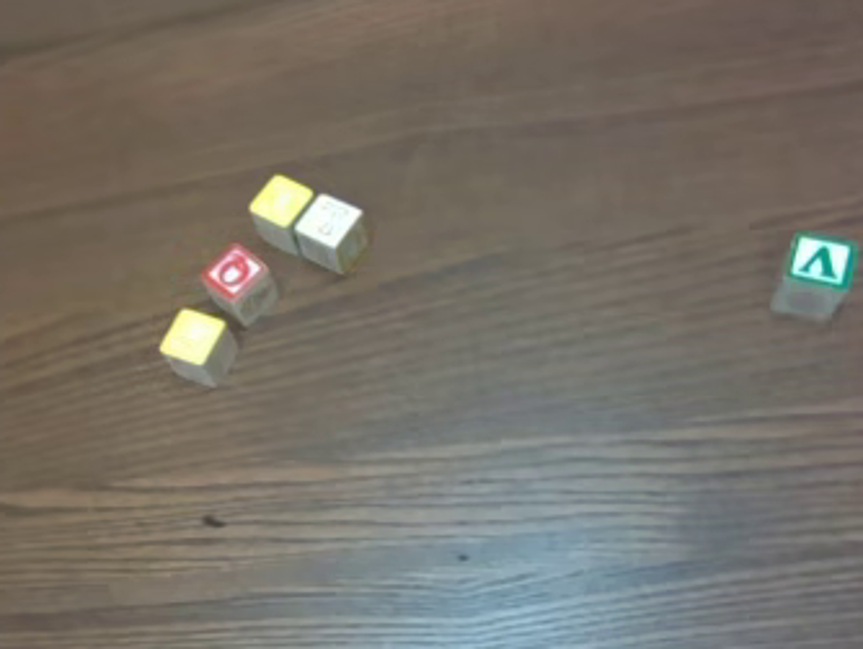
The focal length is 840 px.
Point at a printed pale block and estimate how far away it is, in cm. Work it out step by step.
Location: (332, 236)
Endpoints: (301, 219), (362, 247)
Size in the image = √((362 − 301)² + (247 − 219)²) = 67 px
Physical size ≈ 3.9 cm
Depth = focal length × physical size / size in the image = 840 × 3.9 / 67 = 48.9 cm
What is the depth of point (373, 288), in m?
0.498
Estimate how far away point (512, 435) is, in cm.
44.3
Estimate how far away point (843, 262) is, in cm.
41.0
